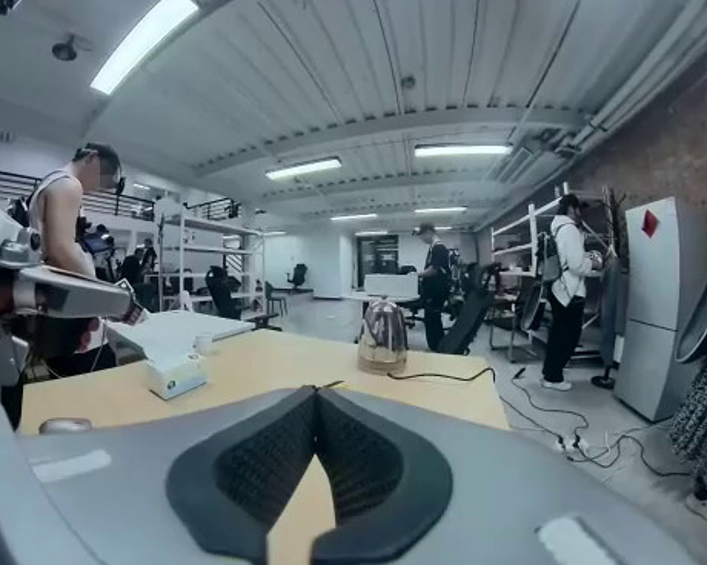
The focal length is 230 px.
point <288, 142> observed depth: 2.64 meters
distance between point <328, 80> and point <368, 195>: 3.04 meters
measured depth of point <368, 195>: 4.72 meters
